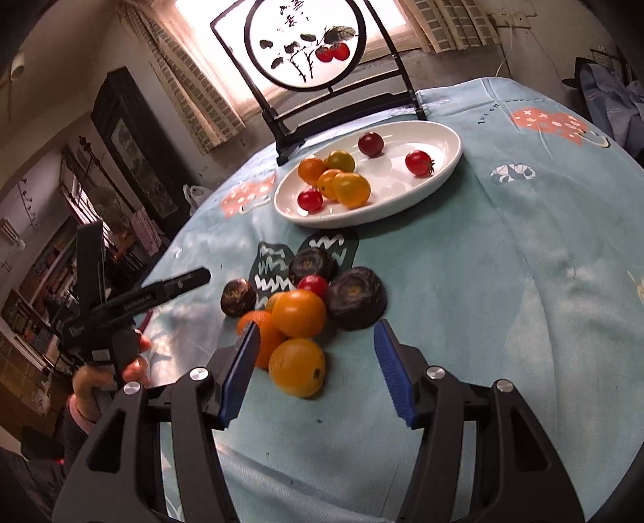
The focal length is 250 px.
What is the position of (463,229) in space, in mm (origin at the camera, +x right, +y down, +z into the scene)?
(121, -27, 181)

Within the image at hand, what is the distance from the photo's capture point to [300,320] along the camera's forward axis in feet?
0.52

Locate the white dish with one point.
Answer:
(393, 188)

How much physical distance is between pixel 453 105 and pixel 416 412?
54.0 cm

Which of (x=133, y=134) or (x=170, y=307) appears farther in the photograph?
(x=133, y=134)

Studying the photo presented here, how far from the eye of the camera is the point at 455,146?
223 mm

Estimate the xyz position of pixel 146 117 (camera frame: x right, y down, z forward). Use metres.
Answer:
(-1.188, -1.003, 1.174)

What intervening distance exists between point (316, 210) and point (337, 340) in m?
0.17

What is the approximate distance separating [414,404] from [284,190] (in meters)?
0.33

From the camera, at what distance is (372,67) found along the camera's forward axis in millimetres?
823

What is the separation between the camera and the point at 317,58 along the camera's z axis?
1.335 ft

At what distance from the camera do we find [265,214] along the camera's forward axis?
385 mm

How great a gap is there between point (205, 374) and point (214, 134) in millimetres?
1313

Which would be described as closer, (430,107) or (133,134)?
(430,107)

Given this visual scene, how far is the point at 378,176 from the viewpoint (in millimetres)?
301

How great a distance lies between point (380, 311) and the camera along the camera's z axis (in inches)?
6.56

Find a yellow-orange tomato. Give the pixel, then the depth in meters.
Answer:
(297, 367), 0.140 meters

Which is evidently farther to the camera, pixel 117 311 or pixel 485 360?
pixel 117 311

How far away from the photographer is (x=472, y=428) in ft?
0.28
